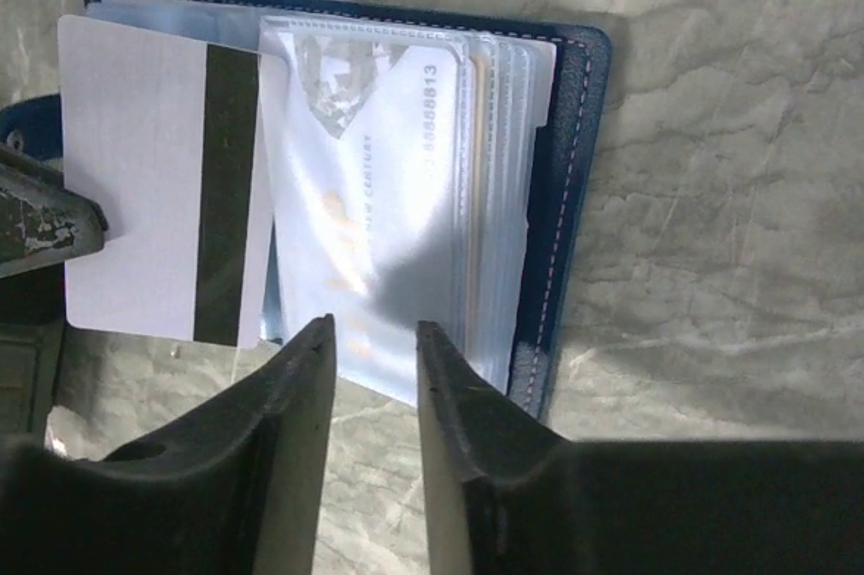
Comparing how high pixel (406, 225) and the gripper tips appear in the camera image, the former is higher.
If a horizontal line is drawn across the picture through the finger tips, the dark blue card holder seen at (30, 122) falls above it.
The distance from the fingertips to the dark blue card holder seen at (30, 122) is 13.3 centimetres.
